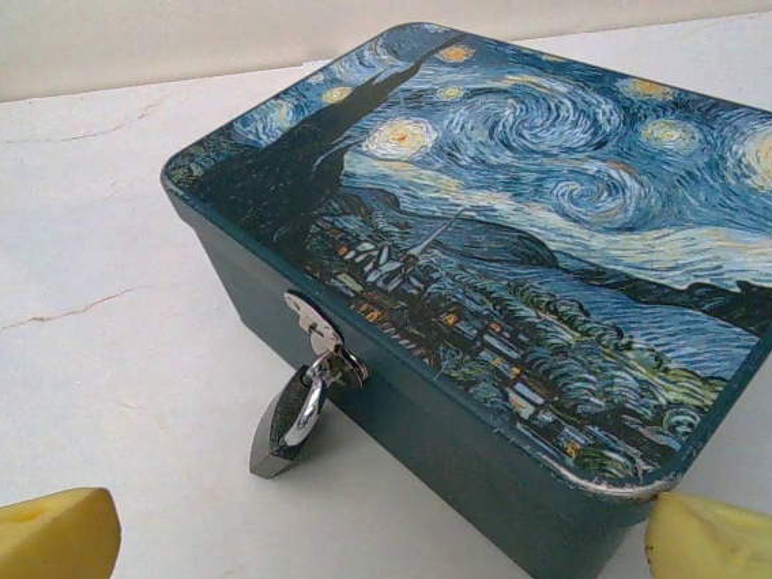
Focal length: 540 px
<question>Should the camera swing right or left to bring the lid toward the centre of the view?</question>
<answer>right</answer>
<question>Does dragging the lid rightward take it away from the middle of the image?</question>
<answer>yes</answer>
